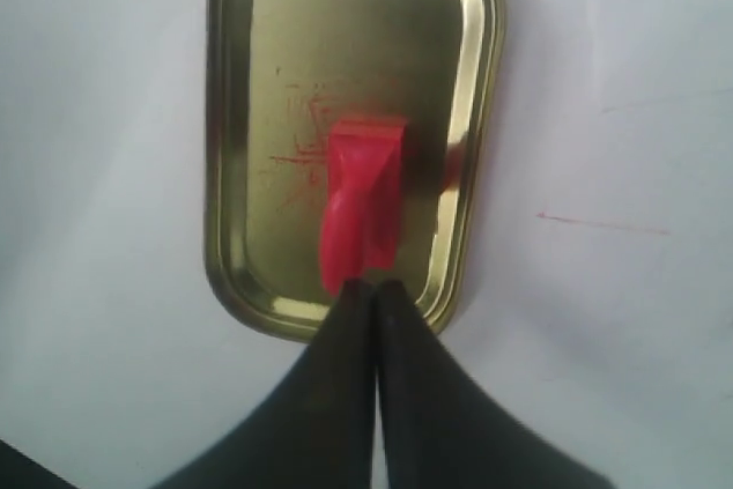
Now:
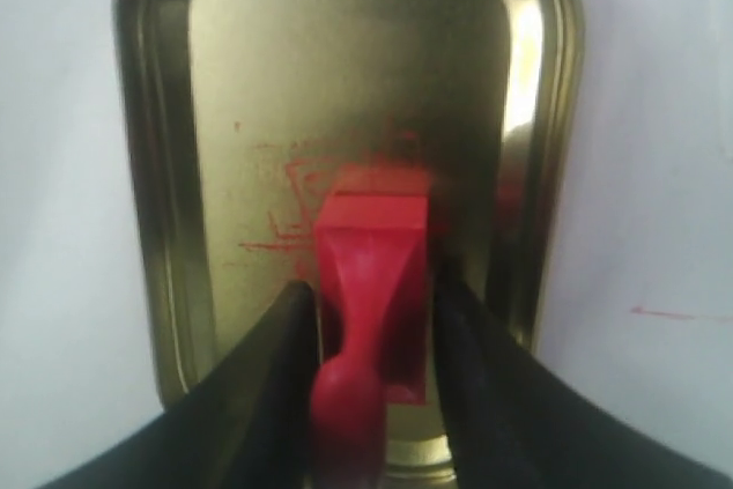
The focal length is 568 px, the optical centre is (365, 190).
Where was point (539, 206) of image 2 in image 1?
[477, 137]
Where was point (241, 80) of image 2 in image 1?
[284, 39]
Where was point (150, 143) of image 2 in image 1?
[216, 80]
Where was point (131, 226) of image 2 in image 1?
[194, 139]
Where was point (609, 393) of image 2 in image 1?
[519, 276]
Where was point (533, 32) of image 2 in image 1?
[477, 19]
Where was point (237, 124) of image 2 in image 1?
[278, 69]
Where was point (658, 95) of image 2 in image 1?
[556, 66]
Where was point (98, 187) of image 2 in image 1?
[175, 110]
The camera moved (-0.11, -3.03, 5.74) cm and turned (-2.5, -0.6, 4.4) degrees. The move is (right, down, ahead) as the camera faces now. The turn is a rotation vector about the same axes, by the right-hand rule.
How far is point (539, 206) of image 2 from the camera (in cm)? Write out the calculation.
Same point in image 1: (477, 137)
Lens distortion: small
Corrected for the turn = (477, 137) rotated by (2.5, 0.6, -4.4) degrees = (478, 103)
Shift in y = 103 − 206 = -103 px
Pixels from centre = 103 − 190 = -87 px
Depth = (focal length × move down − pixels from centre × move ahead) / shift = (568 × (-3.03) − (-87) × 5.74) / (-103) = (-1721.04 − (-499.38)) / (-103) = -1221.66 / (-103) = 11.9 cm
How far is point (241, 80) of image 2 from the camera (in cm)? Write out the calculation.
Same point in image 1: (284, 39)
Lens distortion: small
Corrected for the turn = (284, 39) rotated by (2.5, 0.6, -4.4) degrees = (277, 19)
Shift in y = 19 − 80 = -61 px
Pixels from centre = 19 − 190 = -171 px
Depth = (focal length × move down − pixels from centre × move ahead) / shift = (568 × (-3.03) − (-171) × 5.74) / (-61) = (-1721.04 − (-981.54)) / (-61) = -739.5 / (-61) = 12.1 cm
